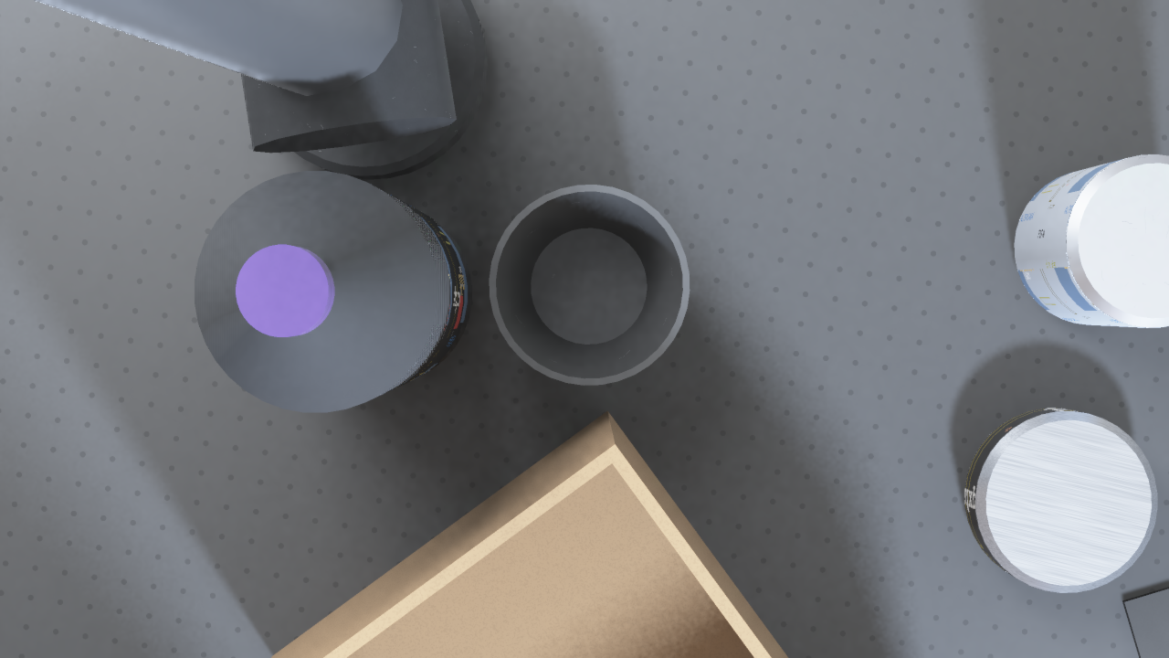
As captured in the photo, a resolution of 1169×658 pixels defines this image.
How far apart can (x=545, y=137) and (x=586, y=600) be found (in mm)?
223

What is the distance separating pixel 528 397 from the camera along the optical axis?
3.107 ft

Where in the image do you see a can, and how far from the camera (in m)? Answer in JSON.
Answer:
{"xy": [1100, 244], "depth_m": 0.836}

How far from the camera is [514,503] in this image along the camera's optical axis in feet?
2.615

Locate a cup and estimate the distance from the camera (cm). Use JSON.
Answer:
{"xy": [589, 284], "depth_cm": 94.2}

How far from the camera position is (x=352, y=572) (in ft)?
3.111

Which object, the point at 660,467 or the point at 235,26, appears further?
the point at 660,467

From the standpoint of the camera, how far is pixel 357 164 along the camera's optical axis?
0.910 m

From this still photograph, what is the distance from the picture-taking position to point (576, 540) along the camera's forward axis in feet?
3.101

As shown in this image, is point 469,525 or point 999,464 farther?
point 999,464

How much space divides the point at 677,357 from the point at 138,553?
27.6cm

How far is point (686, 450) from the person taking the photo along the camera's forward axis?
947 mm

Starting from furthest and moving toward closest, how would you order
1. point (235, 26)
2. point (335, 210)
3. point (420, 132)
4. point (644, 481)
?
point (420, 132)
point (644, 481)
point (335, 210)
point (235, 26)

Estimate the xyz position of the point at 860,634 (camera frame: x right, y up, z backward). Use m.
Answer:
(0.133, -0.147, -0.949)

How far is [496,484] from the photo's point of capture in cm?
94.8

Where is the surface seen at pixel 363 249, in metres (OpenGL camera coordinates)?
(-0.076, 0.027, -0.679)

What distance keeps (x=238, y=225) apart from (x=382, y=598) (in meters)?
0.190

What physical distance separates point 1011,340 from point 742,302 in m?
0.130

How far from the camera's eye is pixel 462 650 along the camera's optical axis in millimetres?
946
